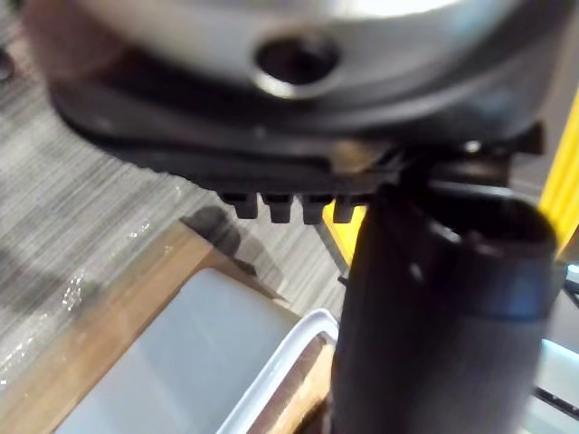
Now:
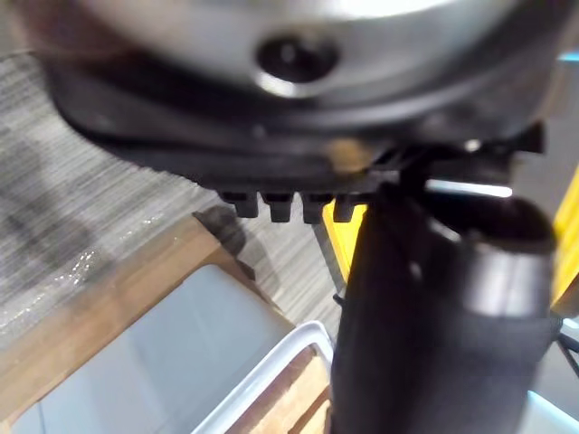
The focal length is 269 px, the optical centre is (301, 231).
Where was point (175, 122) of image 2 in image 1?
on the gripper
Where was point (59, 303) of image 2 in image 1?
[58, 330]
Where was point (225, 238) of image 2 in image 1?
[218, 239]
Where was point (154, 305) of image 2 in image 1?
[154, 318]
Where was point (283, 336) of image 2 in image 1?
[290, 329]
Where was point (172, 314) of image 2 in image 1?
[173, 324]
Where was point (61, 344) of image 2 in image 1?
[66, 371]
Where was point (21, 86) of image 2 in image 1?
out of view
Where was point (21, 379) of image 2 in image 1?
[33, 413]
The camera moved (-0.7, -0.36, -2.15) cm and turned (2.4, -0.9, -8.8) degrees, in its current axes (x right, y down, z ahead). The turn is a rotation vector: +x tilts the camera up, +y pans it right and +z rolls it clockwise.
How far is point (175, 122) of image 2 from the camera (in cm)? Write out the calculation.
In image 1: it moves with the camera, so can't triangulate
Depth ~ 4.5 cm
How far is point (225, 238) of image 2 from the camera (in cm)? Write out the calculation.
In image 1: (218, 239)
Lens distortion: small
With the camera's turn undone = (218, 239) rotated by (-2.4, 0.9, 8.8) degrees = (221, 238)
Disparity in x = 221 - 225 = -4 px, too small to triangulate
Depth ~ 85.8 cm
